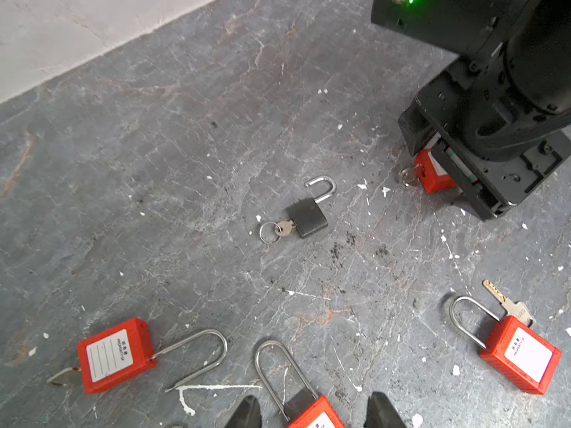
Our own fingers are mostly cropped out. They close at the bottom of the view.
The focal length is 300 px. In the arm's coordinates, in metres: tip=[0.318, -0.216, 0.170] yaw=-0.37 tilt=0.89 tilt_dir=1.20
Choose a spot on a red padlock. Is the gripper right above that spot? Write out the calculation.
Red padlock: at (523, 357)
Where the gripper would land: (311, 401)
Gap right in the image ≈ 0.168 m
Gap up in the image ≈ 0.028 m
Image right, in the arm's axes = (cos(yaw), sin(yaw)) = (cos(-0.37), sin(-0.37)) = (0.932, -0.362)
Image up, in the arm's axes = (-sin(yaw), cos(yaw)) = (0.362, 0.932)
Move = gap right × image right + gap up × image up = 0.168 × (0.932, -0.362) + 0.028 × (0.362, 0.932) = (0.167, -0.035) m
New position = tip + move = (0.318, -0.216) + (0.167, -0.035) = (0.485, -0.251) m
Distance to move = √(0.167² + (-0.035)²) = 0.171 m
Lined up (within 0.02 m)? 0.171 ≥ 0.02, so no
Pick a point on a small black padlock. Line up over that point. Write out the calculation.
Small black padlock: at (307, 215)
Where the gripper would land: (311, 401)
Gap right in the image ≈ -0.003 m
Gap up in the image ≈ 0.150 m
Image right, in the arm's axes = (cos(yaw), sin(yaw)) = (cos(-0.37), sin(-0.37)) = (0.932, -0.362)
Image up, in the arm's axes = (-sin(yaw), cos(yaw)) = (0.362, 0.932)
Move = gap right × image right + gap up × image up = -0.003 × (0.932, -0.362) + 0.150 × (0.362, 0.932) = (0.052, 0.141) m
New position = tip + move = (0.318, -0.216) + (0.052, 0.141) = (0.370, -0.075) m
Distance to move = √(0.052² + 0.141²) = 0.150 m
Already lined up (within 0.02 m)? 0.150 ≥ 0.02, so no
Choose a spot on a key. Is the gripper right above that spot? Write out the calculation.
Key: at (518, 309)
Where the gripper would land: (311, 401)
Gap right in the image ≈ 0.187 m
Gap up in the image ≈ 0.067 m
Image right, in the arm's axes = (cos(yaw), sin(yaw)) = (cos(-0.37), sin(-0.37)) = (0.932, -0.362)
Image up, in the arm's axes = (-sin(yaw), cos(yaw)) = (0.362, 0.932)
Move = gap right × image right + gap up × image up = 0.187 × (0.932, -0.362) + 0.067 × (0.362, 0.932) = (0.199, -0.005) m
New position = tip + move = (0.318, -0.216) + (0.199, -0.005) = (0.517, -0.221) m
Distance to move = √(0.199² + (-0.005)²) = 0.199 m
Lined up (within 0.02 m)? 0.199 ≥ 0.02, so no
